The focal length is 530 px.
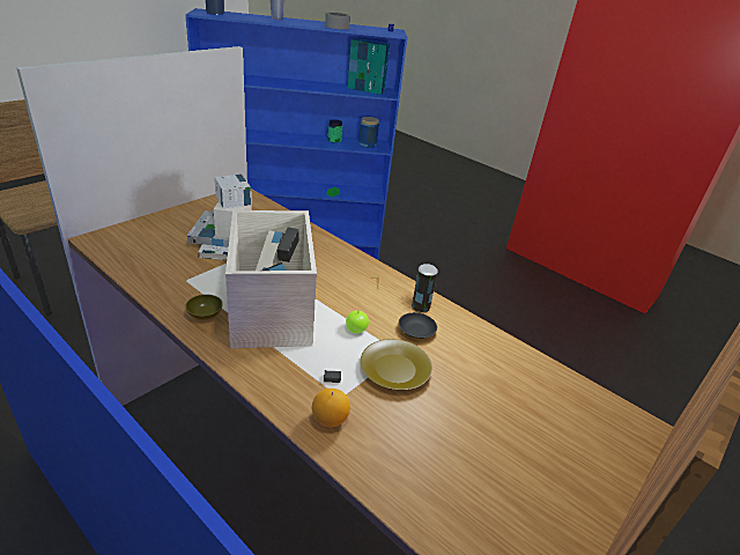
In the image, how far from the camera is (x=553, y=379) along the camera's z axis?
130.7 cm

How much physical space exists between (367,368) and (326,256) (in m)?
0.523

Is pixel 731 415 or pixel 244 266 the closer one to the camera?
pixel 731 415

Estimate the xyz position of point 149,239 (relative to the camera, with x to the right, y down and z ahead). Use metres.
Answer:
(-0.687, -0.117, 1.647)

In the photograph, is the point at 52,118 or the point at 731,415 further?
the point at 52,118

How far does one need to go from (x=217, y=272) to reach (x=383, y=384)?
0.633 m

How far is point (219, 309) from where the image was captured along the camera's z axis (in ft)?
4.444

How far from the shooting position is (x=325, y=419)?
1079mm

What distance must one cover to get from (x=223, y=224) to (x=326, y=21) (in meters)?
1.113

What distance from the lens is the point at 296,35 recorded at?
2.324m

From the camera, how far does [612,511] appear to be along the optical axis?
1.019m

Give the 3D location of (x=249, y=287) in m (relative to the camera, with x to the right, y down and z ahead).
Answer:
(-0.272, 0.022, 1.190)

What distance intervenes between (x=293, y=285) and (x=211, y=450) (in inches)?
41.18

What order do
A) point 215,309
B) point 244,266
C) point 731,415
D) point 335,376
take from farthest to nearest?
point 244,266
point 215,309
point 335,376
point 731,415

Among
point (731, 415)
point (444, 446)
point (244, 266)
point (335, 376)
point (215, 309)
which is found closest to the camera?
point (731, 415)

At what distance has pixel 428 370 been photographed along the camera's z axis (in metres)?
1.262

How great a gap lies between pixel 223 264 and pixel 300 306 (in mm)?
445

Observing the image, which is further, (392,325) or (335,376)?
(392,325)

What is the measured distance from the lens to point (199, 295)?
139.3cm

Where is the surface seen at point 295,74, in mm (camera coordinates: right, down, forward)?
(-341, -929, 2417)

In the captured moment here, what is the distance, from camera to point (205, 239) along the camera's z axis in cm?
160.9

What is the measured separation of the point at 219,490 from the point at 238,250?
894 mm

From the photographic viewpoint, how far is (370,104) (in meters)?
2.508
